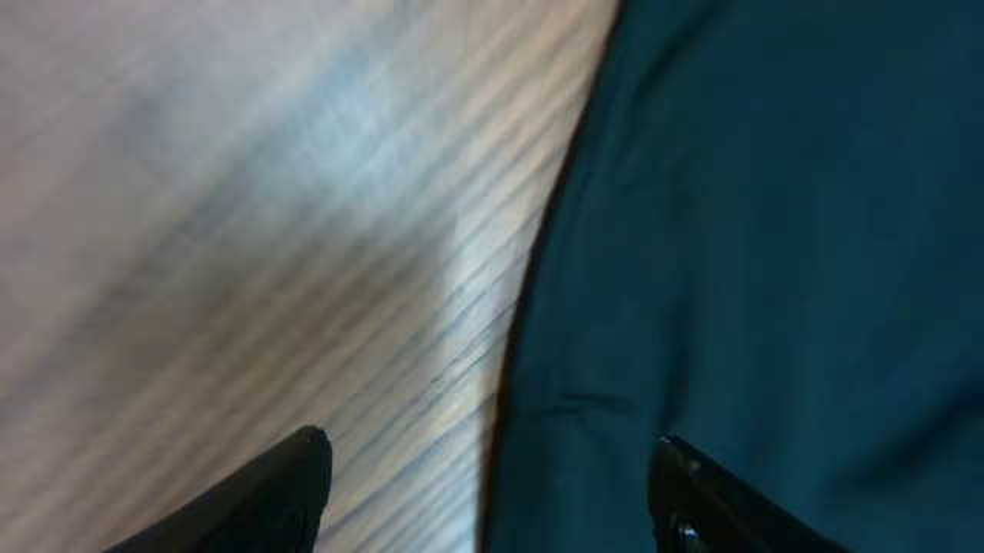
how far left or right do the fingers have to go to be in line with the cloth at 749,321
Round it. Answer in a sentence. Measured left/right from the fingertips, the cloth at 749,321 sits 4 inches to the right.
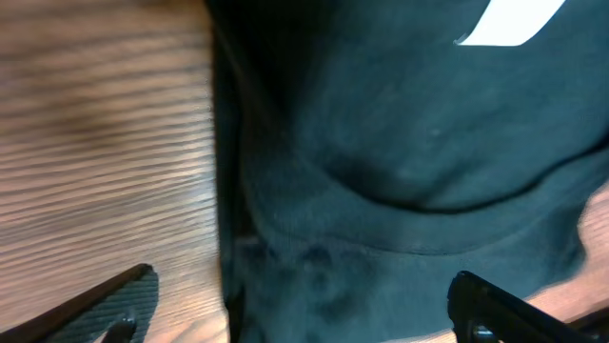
how far left or right do the fingers have to go to be in line with the cloth at 413,149
Round it. Answer in a sentence. Measured left/right from the fingertips, the cloth at 413,149 sits 2 inches to the right.
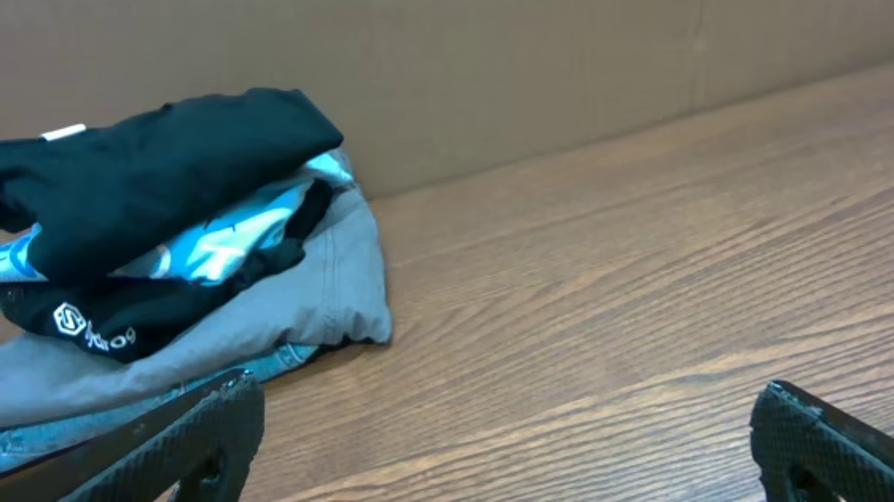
how far left or right do the fingers have to go to be in line with the cloth at 115,185
Round it. Answer in a sentence. Measured left/right from the fingertips, the cloth at 115,185 sits 10 inches to the left.
